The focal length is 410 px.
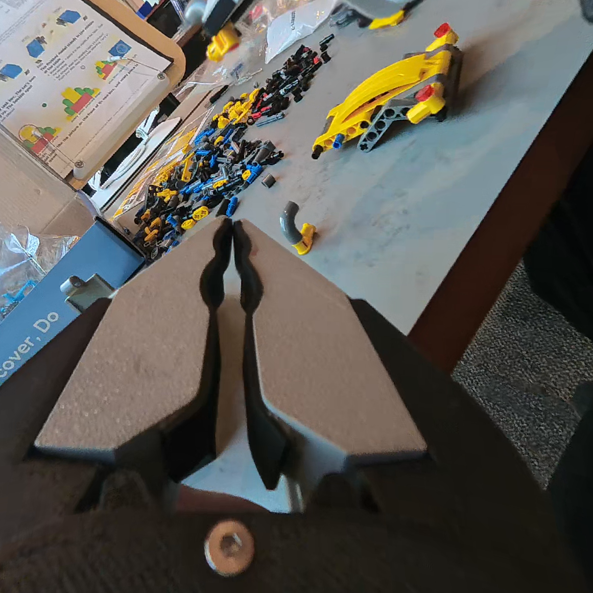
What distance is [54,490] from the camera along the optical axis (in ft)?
0.188

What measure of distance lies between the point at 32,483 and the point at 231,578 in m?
0.032

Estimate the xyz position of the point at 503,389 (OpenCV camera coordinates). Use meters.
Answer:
(0.358, 0.160, 0.831)

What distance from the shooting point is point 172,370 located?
7.6 centimetres

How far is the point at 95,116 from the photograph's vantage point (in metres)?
0.560

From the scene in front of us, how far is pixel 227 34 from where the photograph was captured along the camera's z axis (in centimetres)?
14.4

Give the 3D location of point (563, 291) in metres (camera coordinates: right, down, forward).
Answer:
(0.214, -0.008, 0.382)

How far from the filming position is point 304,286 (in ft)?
0.331

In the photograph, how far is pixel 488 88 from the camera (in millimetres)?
204

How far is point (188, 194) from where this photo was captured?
38.5 centimetres

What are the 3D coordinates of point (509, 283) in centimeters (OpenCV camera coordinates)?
(42.7, -3.6, 94.0)

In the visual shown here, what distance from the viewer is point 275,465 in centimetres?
7.9

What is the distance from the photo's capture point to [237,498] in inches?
5.72
